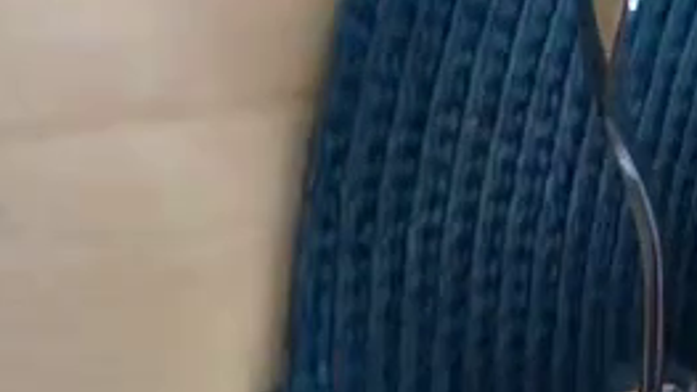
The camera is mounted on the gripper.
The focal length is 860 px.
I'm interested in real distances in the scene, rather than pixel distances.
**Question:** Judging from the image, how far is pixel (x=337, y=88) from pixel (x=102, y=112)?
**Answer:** About 0.024 meters

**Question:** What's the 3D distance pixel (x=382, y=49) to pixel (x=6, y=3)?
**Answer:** About 0.036 meters

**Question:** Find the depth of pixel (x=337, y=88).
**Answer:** About 0.099 meters

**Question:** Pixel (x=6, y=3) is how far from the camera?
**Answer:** About 0.089 meters

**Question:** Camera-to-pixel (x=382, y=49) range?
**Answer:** About 0.101 meters

